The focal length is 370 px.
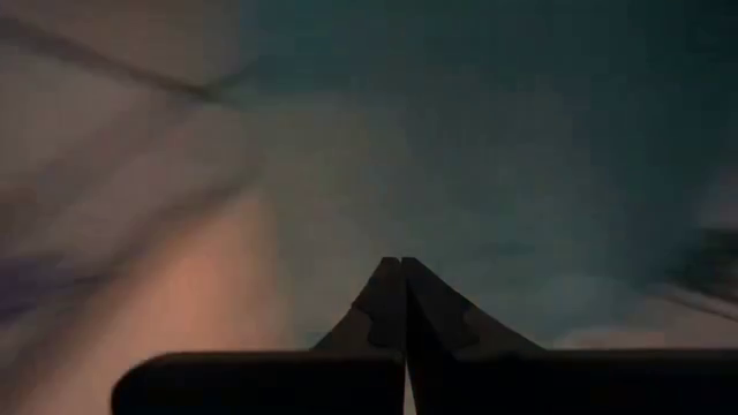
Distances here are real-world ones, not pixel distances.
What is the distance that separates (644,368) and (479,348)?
0.025 meters

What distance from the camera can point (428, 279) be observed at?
8.9 cm

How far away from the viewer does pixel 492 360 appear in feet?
0.167

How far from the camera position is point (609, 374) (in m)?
0.036

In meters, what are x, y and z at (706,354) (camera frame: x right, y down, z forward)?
(0.033, 0.014, 0.037)

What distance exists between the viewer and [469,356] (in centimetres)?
5.6

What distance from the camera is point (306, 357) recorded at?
0.035 meters

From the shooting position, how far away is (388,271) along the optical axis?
9.4cm

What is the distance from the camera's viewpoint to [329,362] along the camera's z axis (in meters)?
0.035

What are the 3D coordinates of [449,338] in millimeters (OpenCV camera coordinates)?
(13, 22, 63)

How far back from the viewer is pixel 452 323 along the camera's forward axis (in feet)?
0.221

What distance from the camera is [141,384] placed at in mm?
35

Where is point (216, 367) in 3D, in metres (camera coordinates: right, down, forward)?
(-0.015, 0.015, 0.035)
